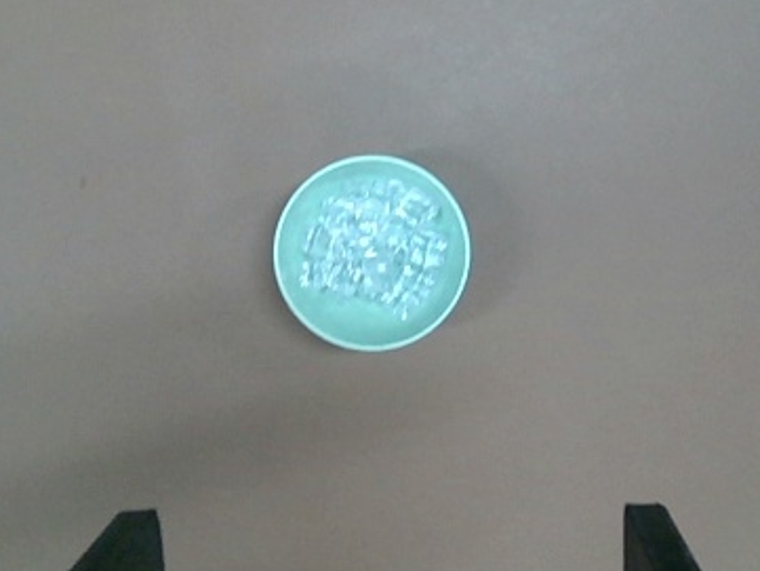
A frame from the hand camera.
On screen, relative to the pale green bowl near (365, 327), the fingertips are lower.
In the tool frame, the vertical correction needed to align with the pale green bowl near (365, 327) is 60 mm down.
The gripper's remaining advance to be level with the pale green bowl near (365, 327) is 414 mm.
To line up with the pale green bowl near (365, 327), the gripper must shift left.
